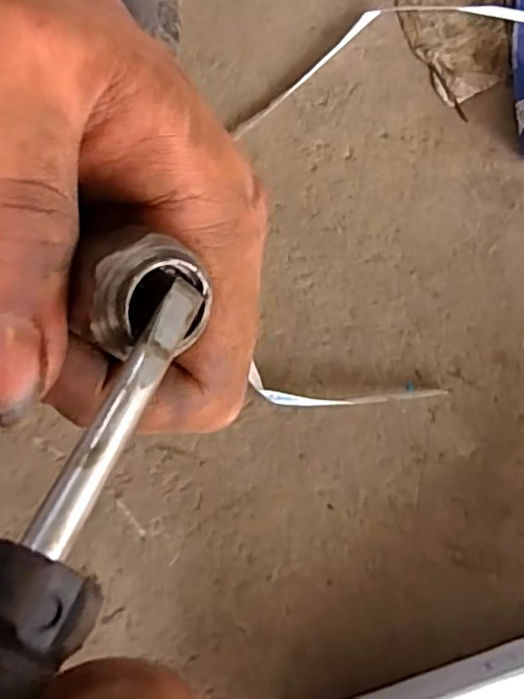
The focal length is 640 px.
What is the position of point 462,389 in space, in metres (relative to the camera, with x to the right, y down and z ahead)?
(0.182, 0.033, 0.576)

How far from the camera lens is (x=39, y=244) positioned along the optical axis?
0.329 ft

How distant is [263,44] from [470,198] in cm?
27.8

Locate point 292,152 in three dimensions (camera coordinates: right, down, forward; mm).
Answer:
(32, -203, 625)

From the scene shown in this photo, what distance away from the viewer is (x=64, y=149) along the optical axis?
0.102 meters

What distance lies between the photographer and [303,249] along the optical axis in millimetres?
615

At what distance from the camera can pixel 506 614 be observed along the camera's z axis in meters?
0.549

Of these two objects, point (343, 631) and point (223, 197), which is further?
point (343, 631)

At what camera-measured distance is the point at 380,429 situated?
0.580 m

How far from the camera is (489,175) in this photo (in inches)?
23.43

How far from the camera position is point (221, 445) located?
0.601 meters

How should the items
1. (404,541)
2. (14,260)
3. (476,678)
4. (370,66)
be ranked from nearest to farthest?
(14,260), (476,678), (404,541), (370,66)

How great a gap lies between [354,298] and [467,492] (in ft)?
0.639

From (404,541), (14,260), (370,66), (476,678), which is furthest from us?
(370,66)

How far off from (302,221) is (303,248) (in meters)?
0.028

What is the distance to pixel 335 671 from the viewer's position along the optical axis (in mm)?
565

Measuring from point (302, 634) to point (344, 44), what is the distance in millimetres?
559

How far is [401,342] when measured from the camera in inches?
23.23

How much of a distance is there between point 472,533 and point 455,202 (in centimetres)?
29.7

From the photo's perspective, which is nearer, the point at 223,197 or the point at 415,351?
the point at 223,197

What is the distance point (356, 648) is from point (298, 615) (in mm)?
53

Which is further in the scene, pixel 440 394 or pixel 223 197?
pixel 440 394

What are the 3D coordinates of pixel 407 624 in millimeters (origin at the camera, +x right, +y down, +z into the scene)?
(122, 217, 564)
